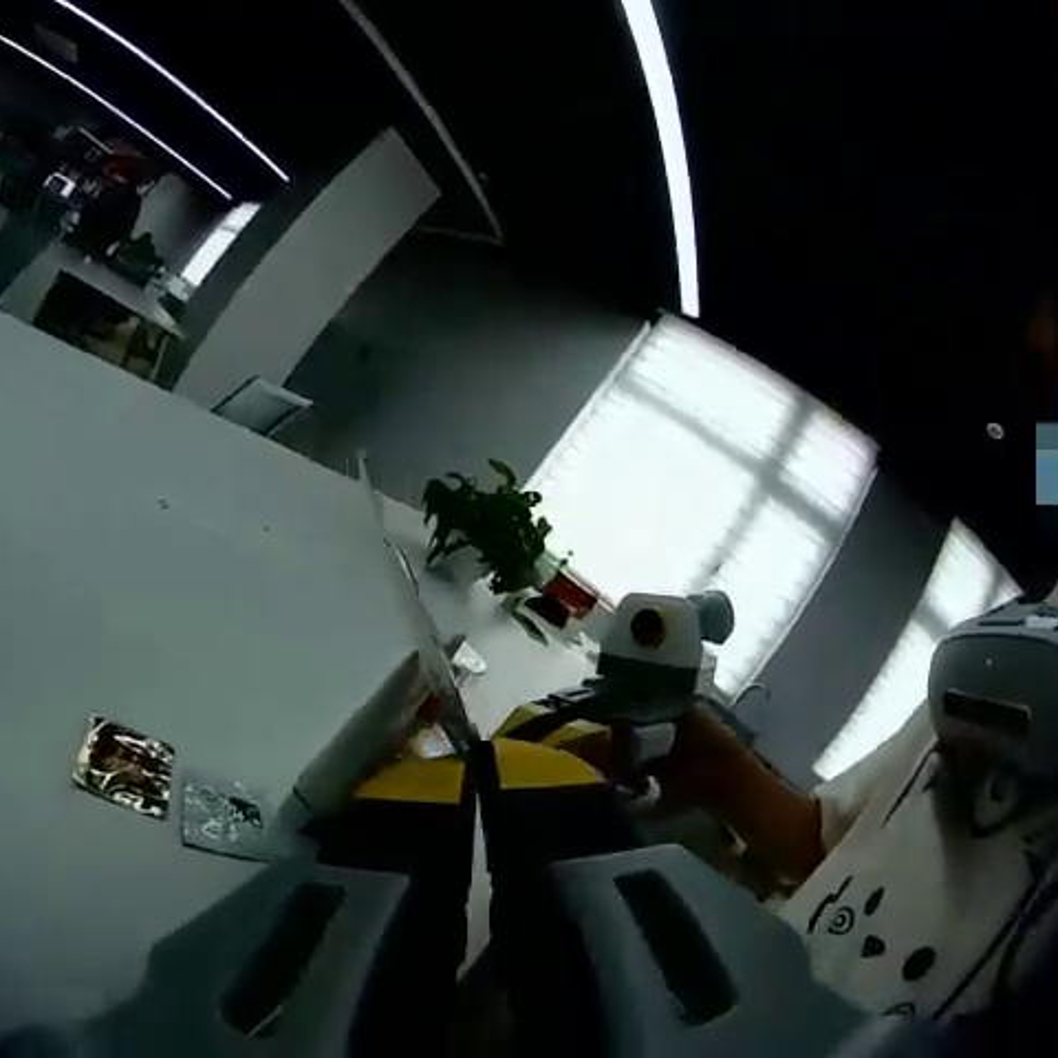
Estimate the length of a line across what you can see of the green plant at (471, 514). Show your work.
True size ≈ 34.9 cm
Edges: (425, 493), (543, 547)
Size in pixels = sqrt((543 - 425)^2 + (547 - 493)^2) = 130 px
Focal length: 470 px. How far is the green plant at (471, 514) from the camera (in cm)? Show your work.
Depth = focal length * true size / size in pixels = 470 * 34.9 / 130 = 126.2 cm
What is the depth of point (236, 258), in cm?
236.1
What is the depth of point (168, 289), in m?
3.735
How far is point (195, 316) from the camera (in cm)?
238.1
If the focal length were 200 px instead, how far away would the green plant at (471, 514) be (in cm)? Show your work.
Depth = focal length * true size / size in pixels = 200 * 34.9 / 130 = 53.7 cm
